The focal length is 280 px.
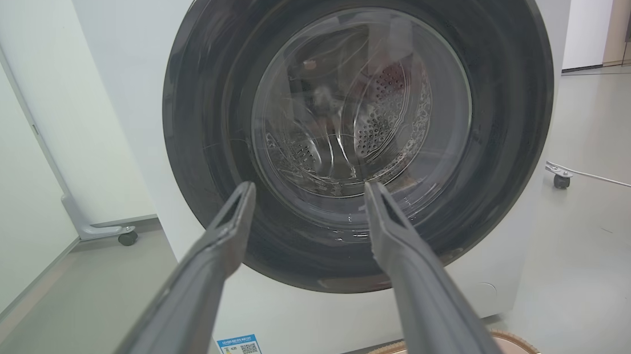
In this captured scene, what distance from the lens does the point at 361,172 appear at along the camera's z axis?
1.431ft

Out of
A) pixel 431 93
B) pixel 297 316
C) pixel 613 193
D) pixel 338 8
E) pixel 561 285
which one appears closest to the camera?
pixel 338 8

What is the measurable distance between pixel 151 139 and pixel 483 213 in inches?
18.93

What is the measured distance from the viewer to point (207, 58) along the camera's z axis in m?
0.290

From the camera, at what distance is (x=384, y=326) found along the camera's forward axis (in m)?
0.555

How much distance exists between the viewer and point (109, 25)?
11.00 inches

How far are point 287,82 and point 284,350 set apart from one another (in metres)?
0.506

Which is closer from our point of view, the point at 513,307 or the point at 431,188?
the point at 431,188

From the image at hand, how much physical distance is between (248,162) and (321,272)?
197mm

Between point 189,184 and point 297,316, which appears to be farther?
point 297,316

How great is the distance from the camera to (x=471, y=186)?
0.416m

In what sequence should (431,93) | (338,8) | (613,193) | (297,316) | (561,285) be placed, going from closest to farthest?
1. (338,8)
2. (431,93)
3. (297,316)
4. (561,285)
5. (613,193)

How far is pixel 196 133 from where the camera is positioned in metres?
0.321

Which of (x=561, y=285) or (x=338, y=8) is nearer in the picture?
(x=338, y=8)

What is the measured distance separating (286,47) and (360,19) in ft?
0.287

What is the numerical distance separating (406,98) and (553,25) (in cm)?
19.4

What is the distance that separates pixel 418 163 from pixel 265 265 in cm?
27.9

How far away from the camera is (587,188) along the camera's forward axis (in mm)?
993

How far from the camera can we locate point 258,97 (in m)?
0.335

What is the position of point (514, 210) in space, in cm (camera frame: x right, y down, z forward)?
(33.8, 5.7, 47.0)

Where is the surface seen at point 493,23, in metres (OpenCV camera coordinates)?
(0.204, -0.177, 0.316)

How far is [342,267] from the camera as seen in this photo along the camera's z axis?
42.0cm

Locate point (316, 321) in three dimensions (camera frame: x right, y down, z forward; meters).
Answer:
(0.003, 0.274, 0.517)
